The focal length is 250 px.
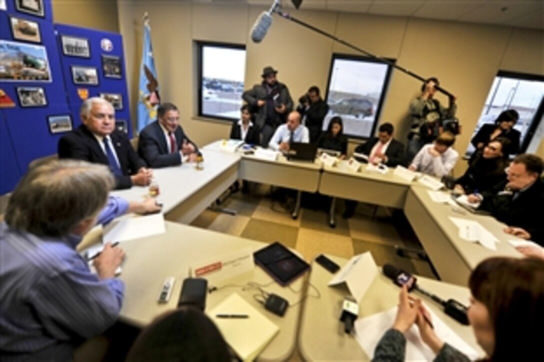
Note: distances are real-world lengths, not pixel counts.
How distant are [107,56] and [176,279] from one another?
366 cm

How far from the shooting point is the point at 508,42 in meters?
3.73

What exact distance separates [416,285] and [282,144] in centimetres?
235

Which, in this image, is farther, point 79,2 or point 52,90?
point 79,2

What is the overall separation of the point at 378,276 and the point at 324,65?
395 centimetres

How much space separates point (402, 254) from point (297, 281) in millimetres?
1998

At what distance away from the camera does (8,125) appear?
7.97 feet

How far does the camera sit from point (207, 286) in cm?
98

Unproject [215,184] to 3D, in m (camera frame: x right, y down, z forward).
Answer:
(-0.55, 0.04, 2.43)

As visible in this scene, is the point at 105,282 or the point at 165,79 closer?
the point at 105,282

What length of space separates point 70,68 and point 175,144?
5.92 ft

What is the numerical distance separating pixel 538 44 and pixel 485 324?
523 cm

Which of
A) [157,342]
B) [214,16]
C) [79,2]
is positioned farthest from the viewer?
[214,16]

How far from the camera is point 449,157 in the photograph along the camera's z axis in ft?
9.41

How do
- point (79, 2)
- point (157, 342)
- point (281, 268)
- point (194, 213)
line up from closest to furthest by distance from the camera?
point (157, 342), point (281, 268), point (194, 213), point (79, 2)

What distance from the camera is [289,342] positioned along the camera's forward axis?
0.82 metres

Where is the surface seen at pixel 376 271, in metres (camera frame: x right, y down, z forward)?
(0.49, 0.42, 1.17)

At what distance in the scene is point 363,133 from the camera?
4707 mm

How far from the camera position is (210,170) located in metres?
2.29

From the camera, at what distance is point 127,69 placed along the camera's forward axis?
14.8 ft

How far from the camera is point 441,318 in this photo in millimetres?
986

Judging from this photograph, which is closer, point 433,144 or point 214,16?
point 433,144

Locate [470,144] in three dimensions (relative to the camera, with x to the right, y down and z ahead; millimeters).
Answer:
(3397, -634, 4289)
